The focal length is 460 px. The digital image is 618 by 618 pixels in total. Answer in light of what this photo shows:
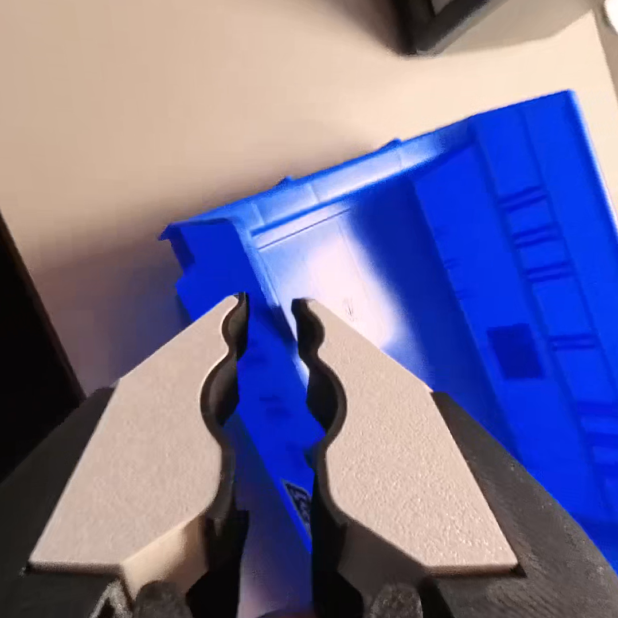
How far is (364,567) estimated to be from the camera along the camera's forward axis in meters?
0.068

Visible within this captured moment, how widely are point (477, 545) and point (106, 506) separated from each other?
0.184 ft

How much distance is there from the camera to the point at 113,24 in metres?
0.232

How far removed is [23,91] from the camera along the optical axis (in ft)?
0.671

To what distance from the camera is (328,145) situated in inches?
11.63

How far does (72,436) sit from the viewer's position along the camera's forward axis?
79 millimetres

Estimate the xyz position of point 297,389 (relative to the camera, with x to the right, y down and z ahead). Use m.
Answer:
(-0.005, 0.028, 0.149)

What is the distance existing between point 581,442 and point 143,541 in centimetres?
30.4

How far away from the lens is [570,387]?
287mm

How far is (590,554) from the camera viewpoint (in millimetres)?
67

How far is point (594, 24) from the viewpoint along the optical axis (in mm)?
503

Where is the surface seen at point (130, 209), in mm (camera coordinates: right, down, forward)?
(-87, -46, 222)

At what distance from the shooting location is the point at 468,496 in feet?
0.244

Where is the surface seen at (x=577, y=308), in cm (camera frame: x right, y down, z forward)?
(14.9, 0.3, 27.1)
